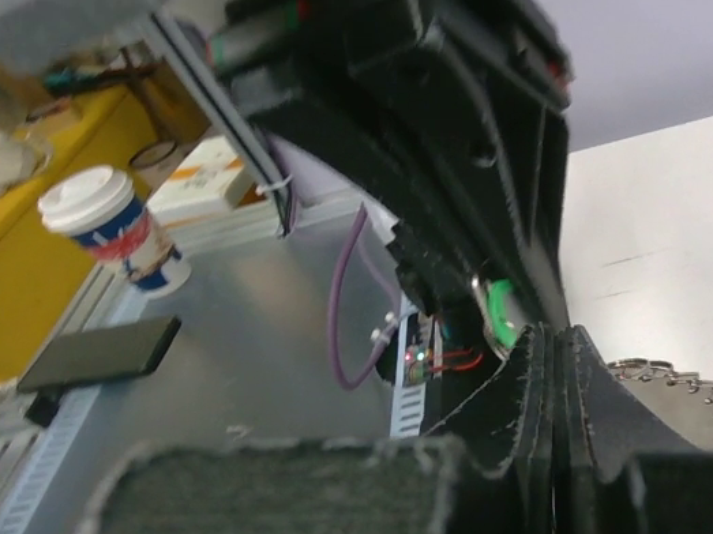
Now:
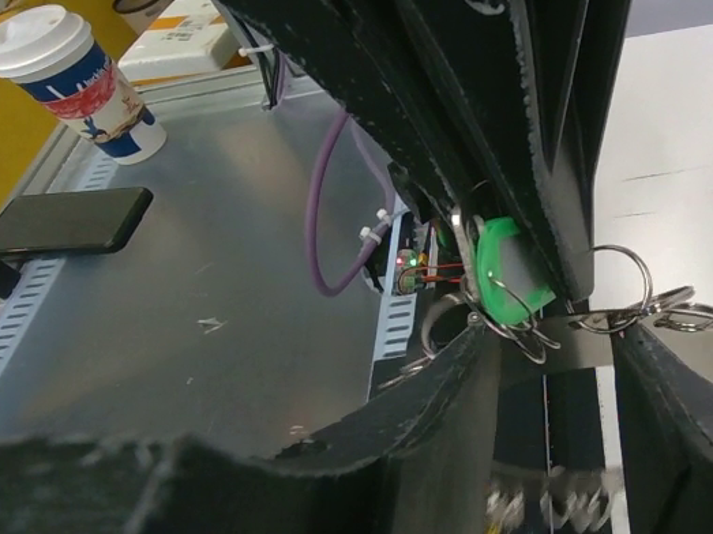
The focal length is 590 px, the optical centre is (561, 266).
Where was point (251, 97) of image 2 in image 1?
[266, 229]
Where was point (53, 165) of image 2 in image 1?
[89, 305]
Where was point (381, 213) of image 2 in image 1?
[388, 316]
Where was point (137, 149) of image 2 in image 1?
[165, 282]
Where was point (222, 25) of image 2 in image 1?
[236, 169]
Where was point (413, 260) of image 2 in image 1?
[420, 355]
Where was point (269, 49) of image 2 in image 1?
[282, 186]
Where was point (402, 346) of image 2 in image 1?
[415, 431]
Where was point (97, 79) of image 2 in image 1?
[135, 225]
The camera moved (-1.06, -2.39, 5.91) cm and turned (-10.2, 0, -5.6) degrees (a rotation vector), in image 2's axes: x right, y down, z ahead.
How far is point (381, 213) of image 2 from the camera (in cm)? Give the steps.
Match in image 1: (388, 316)
Lens distortion: small
With the camera's turn undone = (388, 316) rotated by (10.2, 0, 5.6) degrees = (389, 194)
Parallax in y = 194 − 213 = -19 px
Pixels from centre = 194 − 266 = -72 px
Depth = (focal length × move down − pixels from centre × move ahead) ÷ parallax = (590 × (-2.39) − (-72) × 5.91) ÷ (-19) = (-1410.1 − (-425.52)) ÷ (-19) = -984.58 ÷ (-19) = 51.8 cm
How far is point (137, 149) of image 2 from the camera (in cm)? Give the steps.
Match in image 1: (165, 282)
Lens distortion: small
With the camera's turn undone = (165, 282) rotated by (10.2, 0, 5.6) degrees = (164, 137)
Parallax in x = 164 − 137 = 27 px
Pixels from centre = 164 − 561 = -397 px
Depth = (focal length × move right − pixels from centre × move ahead) ÷ parallax = (590 × (-1.06) − (-397) × 5.91) ÷ 27 = (-625.4 − (-2346.27)) ÷ 27 = 1720.87 ÷ 27 = 63.7 cm
